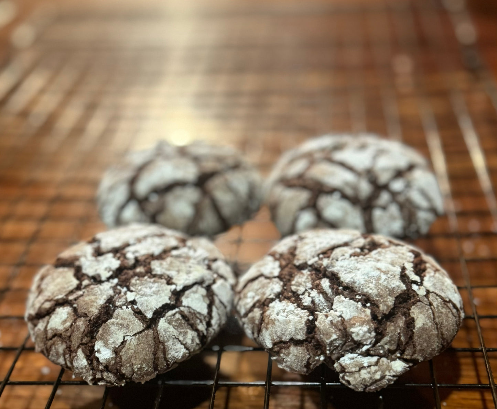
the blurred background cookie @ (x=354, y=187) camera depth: 242 mm
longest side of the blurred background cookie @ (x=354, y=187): 57 mm
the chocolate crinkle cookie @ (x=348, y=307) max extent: 61 mm
